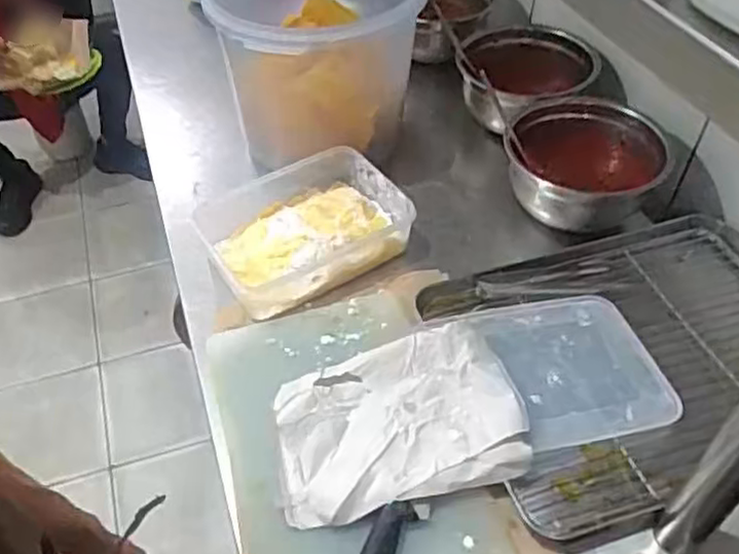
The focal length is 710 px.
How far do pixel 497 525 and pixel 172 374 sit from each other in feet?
4.18

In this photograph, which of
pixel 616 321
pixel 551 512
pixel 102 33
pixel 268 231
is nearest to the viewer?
pixel 551 512

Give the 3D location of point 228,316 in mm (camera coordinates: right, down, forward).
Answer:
(-169, 47, 837)

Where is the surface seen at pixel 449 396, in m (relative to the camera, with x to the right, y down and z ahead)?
(0.078, 0.117, 0.717)

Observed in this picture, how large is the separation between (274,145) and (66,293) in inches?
48.53

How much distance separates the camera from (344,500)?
2.168 feet

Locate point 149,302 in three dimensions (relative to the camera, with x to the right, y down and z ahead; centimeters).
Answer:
(-60.4, 7.1, 190.2)

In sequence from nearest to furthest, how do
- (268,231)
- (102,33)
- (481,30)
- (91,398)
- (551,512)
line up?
1. (551,512)
2. (268,231)
3. (481,30)
4. (91,398)
5. (102,33)

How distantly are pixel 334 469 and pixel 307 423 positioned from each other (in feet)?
0.18

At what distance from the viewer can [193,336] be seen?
2.671ft

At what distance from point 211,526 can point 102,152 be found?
4.338ft

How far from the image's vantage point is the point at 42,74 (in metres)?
1.93

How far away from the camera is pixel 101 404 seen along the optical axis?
1.80 metres

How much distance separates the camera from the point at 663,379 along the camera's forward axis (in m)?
0.76

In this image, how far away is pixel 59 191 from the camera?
2.23 meters

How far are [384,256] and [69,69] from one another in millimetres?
1477

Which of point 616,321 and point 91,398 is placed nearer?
point 616,321

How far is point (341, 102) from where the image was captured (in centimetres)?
93.7

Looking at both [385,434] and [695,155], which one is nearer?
[385,434]

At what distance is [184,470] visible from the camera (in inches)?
62.90

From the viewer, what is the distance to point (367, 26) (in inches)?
31.13

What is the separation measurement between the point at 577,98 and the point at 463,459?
0.52 metres

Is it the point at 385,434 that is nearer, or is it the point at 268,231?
the point at 385,434
